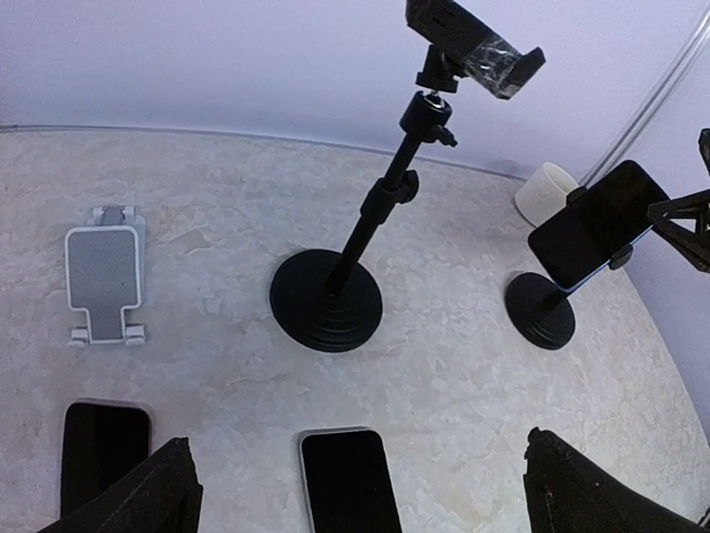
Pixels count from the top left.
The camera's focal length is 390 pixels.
the phone at [594, 222] to the small white holder at [103, 272] straight line - 44.1 centimetres
estimated 3D distance, the surface at [134, 345] to the white cup at [544, 191] - 60.9 centimetres
deeper object, the small white holder at [103, 272] vs the surface at [290, 239] - the surface at [290, 239]
closer one (the white cup at [544, 191], the phone at [594, 222]) - the phone
the surface at [290, 239] distance from the surface at [438, 360] - 20.3 centimetres
